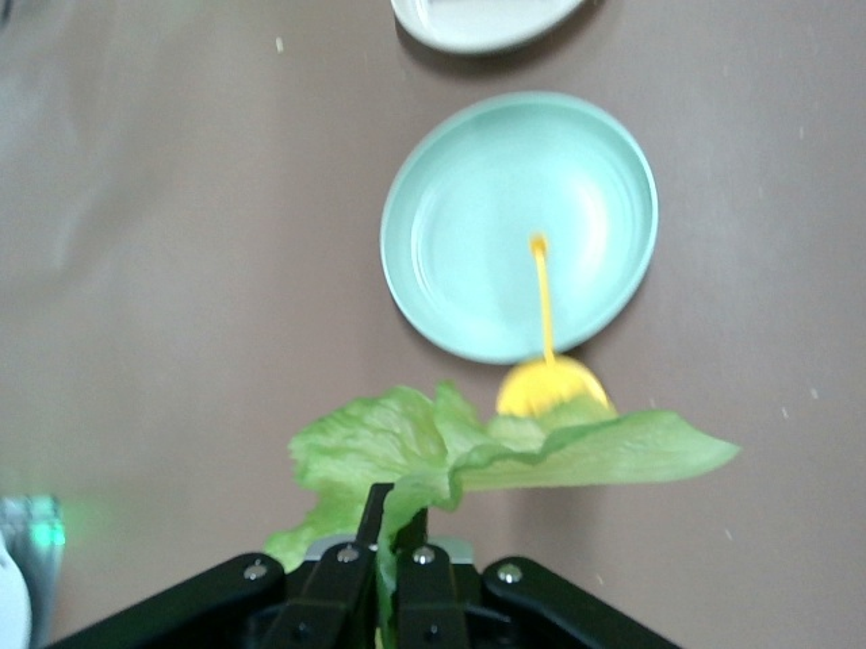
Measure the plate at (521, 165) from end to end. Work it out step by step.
True size ≈ 20.0 cm
Edge pixels: (381, 260), (656, 192)
Apparent size = √((656 - 381)² + (260 - 192)²) = 283 px
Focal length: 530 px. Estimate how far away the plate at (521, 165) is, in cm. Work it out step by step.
Distance = focal length · true size / apparent size = 530 · 20.0 / 283 = 37.5 cm
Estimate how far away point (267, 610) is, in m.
0.105
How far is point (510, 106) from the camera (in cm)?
39.3
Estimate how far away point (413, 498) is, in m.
0.148
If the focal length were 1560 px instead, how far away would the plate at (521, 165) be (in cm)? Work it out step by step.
Distance = focal length · true size / apparent size = 1560 · 20.0 / 283 = 110.2 cm
